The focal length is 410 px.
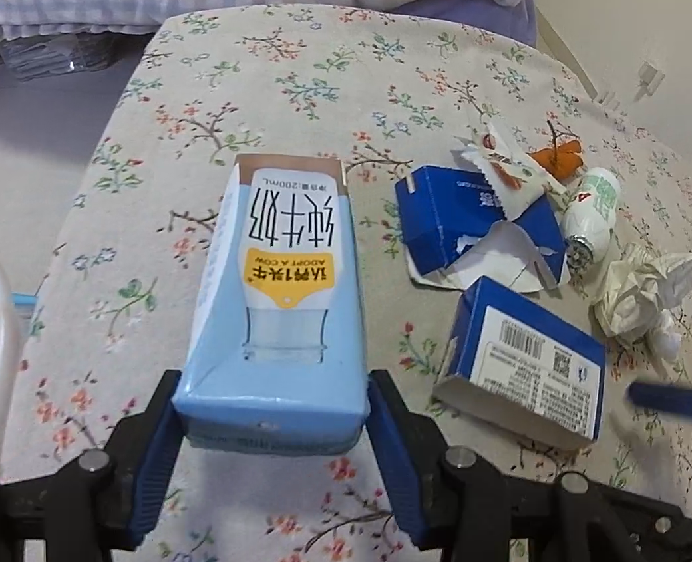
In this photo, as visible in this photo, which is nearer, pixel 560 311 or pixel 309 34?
pixel 560 311

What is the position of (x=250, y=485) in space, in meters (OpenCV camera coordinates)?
(-0.035, 0.082, 0.145)

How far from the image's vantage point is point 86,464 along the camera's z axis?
64mm

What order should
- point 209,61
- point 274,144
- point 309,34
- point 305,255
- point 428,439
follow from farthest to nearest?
point 309,34
point 209,61
point 274,144
point 305,255
point 428,439

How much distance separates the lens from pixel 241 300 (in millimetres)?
110

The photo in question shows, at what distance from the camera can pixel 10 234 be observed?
48.0cm

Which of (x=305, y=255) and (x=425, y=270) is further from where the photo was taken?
(x=425, y=270)

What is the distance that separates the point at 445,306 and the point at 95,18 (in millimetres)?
550

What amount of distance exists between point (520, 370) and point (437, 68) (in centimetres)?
27.6

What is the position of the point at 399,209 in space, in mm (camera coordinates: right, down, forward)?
(31, -41, 231)

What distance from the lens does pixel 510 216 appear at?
0.709 ft

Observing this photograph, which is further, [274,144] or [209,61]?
[209,61]

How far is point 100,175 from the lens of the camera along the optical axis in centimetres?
20.6

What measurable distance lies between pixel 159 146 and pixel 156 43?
5.75 inches

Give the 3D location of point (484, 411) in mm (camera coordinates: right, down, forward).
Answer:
(65, 59, 175)

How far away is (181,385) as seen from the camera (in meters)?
0.090

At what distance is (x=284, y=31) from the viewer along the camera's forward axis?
12.13 inches

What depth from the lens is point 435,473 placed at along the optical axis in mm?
77

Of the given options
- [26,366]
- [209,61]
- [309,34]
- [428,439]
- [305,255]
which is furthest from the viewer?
[309,34]

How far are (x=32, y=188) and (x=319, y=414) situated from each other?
700 millimetres

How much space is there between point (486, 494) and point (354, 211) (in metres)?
0.176

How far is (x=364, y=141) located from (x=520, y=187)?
10.3 centimetres

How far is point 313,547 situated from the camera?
138mm
